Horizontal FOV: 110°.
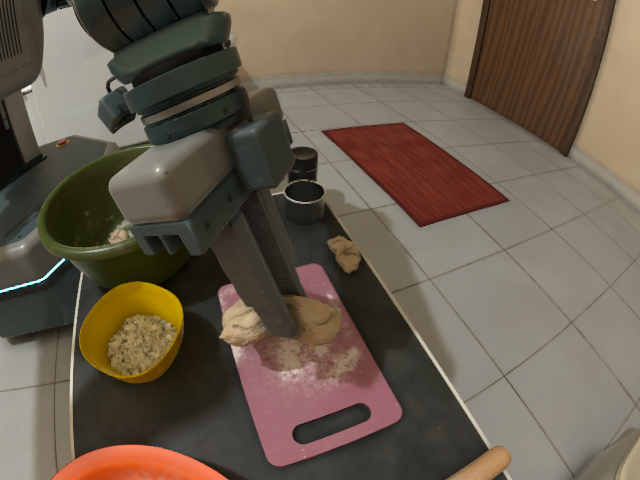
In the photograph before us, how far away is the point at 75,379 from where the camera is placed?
28.3 centimetres

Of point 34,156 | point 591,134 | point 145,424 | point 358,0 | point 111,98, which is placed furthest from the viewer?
point 358,0

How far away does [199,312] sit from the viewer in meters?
0.37

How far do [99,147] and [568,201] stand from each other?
168.8 centimetres

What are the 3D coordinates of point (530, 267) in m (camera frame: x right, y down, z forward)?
(0.611, 0.080, 0.829)

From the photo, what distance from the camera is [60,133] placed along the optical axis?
100.2cm

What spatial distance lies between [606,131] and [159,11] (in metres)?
2.01

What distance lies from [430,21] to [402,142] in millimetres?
1333

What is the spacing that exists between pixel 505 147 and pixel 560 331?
112.4 centimetres

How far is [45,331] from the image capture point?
1.900 ft

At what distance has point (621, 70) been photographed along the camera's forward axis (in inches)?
40.32

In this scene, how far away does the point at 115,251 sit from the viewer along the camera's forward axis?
11.54 inches

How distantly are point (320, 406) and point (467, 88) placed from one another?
242.1 cm

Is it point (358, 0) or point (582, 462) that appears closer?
point (582, 462)

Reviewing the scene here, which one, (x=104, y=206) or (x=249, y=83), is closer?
(x=104, y=206)

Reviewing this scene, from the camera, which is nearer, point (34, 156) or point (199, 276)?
point (199, 276)

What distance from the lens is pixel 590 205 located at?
3.723 ft

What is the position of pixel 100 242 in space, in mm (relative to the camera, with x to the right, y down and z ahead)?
(-346, 4, 445)

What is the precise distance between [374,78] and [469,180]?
129.2cm

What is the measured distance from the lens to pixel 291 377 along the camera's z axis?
0.32 meters

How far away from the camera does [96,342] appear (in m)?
0.29

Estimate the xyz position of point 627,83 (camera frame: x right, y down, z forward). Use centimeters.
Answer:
(154.7, -78.7, 102.0)

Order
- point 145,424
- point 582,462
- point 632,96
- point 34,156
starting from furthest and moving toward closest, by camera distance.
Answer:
1. point 632,96
2. point 34,156
3. point 582,462
4. point 145,424
